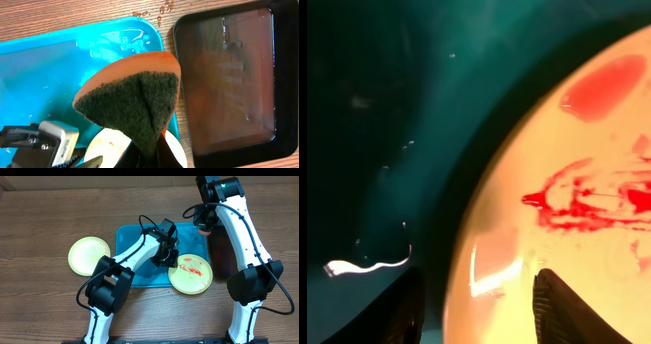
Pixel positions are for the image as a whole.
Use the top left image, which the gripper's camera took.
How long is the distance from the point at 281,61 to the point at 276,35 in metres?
0.043

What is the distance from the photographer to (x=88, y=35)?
0.250 metres

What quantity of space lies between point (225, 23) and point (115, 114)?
0.261m

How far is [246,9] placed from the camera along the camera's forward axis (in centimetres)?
24.4

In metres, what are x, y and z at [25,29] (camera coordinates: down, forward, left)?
(-0.088, 0.246, 0.201)

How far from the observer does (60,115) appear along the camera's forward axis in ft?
0.903

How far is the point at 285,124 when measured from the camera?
0.274 meters

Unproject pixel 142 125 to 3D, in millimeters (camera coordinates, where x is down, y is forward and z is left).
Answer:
(19, 69, 3)

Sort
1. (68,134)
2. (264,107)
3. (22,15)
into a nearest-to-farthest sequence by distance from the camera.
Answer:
(68,134), (22,15), (264,107)

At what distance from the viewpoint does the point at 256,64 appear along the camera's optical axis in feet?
0.881

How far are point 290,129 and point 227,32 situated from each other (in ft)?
0.676

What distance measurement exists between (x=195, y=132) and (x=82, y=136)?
215 millimetres

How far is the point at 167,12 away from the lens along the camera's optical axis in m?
0.248

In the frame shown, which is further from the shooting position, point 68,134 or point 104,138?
point 104,138

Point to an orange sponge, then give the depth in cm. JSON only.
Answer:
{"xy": [136, 93], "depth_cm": 6.7}

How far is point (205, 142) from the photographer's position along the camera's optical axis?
11.69 inches

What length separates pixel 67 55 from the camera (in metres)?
0.255

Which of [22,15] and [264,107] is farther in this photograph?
[264,107]
